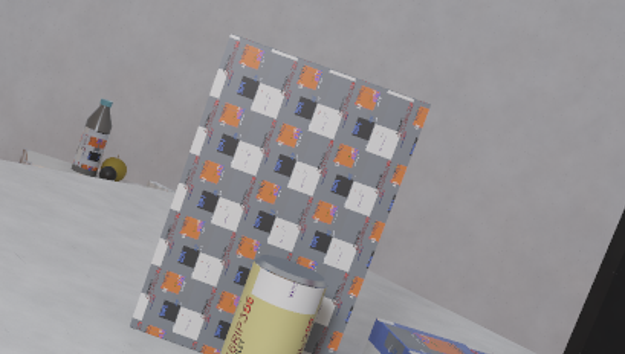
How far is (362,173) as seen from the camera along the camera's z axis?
0.847m

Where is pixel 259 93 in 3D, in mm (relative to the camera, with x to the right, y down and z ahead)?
(-50, -76, 837)

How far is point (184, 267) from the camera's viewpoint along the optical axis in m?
0.850

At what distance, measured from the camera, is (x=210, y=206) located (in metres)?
0.845

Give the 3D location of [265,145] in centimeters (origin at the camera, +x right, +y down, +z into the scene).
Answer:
(-4.4, -2.9, 84.1)

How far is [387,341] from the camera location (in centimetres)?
98.8

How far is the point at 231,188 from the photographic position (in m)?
0.844

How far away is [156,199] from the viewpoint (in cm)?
162.3

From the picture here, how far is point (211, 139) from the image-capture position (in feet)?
2.754

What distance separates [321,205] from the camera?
84.8 centimetres

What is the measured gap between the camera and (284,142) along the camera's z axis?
842 mm
